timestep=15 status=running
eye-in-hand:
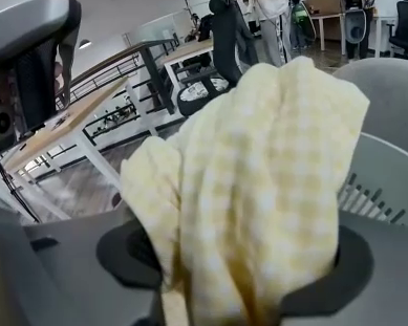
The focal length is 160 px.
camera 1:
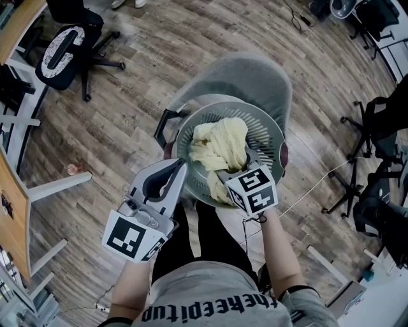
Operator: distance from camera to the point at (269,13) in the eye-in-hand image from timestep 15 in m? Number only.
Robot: 0.88
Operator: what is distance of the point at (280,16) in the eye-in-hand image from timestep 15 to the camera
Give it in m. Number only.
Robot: 0.87
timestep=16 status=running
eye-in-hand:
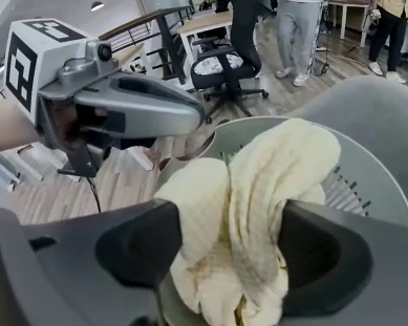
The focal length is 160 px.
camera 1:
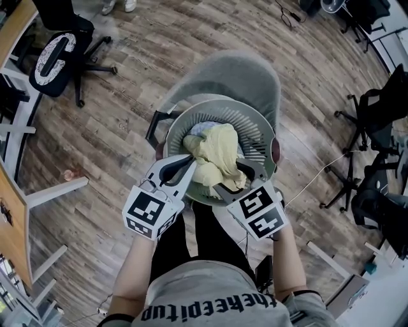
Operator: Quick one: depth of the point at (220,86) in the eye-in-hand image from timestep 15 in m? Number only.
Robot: 1.12
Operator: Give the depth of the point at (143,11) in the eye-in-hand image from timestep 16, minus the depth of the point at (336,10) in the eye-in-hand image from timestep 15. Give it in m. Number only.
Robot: 3.45
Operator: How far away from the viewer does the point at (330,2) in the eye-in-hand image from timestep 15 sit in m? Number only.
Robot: 1.39
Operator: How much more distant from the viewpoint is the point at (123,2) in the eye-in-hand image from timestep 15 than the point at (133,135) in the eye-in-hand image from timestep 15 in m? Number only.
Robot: 1.94
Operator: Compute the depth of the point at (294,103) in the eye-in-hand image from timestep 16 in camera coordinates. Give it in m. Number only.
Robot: 1.23
